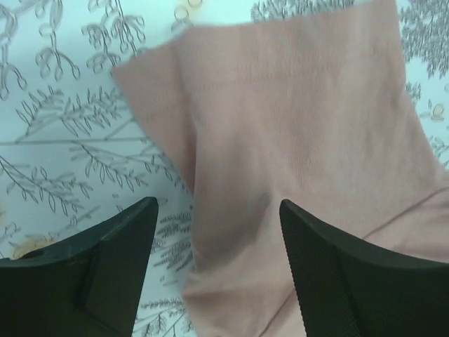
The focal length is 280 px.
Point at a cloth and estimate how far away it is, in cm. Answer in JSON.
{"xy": [267, 112], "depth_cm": 14.9}
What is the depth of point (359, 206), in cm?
18.3
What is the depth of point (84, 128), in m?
0.133
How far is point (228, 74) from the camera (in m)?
0.138
